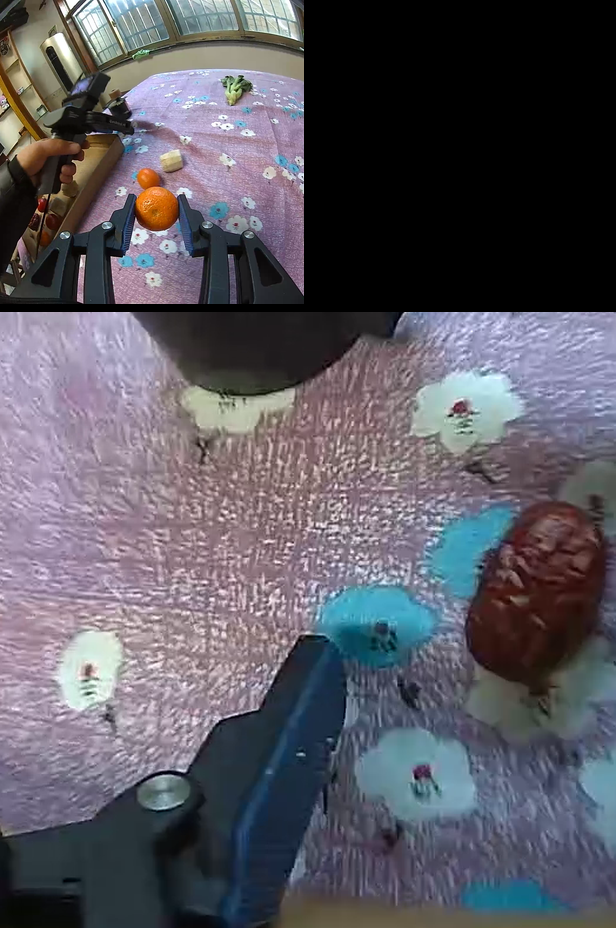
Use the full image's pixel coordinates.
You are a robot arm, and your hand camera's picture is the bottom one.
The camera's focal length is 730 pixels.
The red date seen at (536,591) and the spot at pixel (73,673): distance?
10.1 centimeters
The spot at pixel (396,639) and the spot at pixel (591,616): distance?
3.6 centimeters
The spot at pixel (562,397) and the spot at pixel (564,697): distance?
6.0 centimeters
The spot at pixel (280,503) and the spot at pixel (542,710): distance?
6.7 centimeters
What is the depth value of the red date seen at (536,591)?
11.4 centimeters
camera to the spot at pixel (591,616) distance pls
11.9 centimeters
